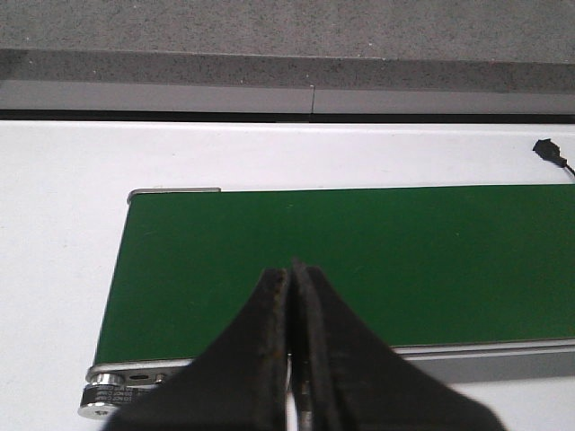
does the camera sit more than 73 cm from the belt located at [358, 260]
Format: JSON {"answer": false}
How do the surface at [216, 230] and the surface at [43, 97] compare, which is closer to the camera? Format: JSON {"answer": "surface at [216, 230]"}
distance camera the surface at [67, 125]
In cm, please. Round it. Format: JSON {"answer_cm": 55}
